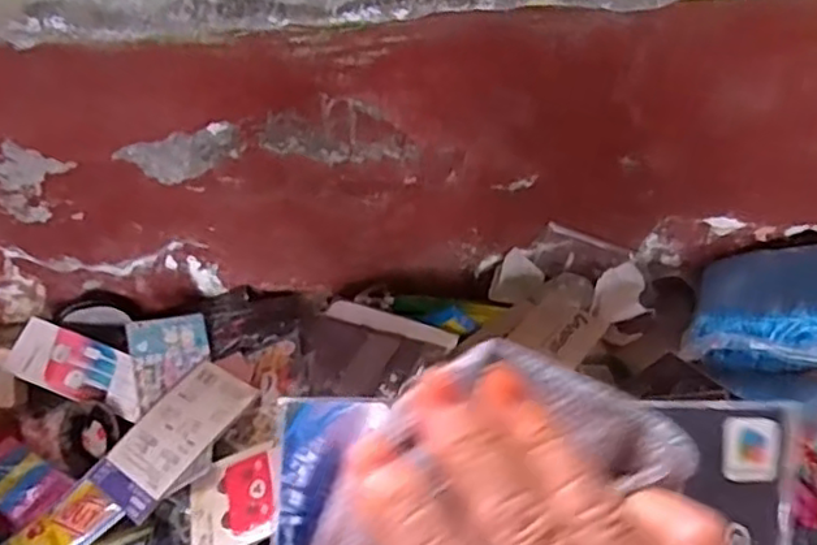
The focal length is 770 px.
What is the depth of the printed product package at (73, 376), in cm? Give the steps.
Opposite edges: (7, 354), (141, 408)
Actual size ≈ 18.6 cm
Size in pixels = √((141 − 7)² + (408 − 354)²) = 144 px
Depth = focal length × actual size ÷ size in pixels = 770 × 18.6 ÷ 144 = 99.5 cm
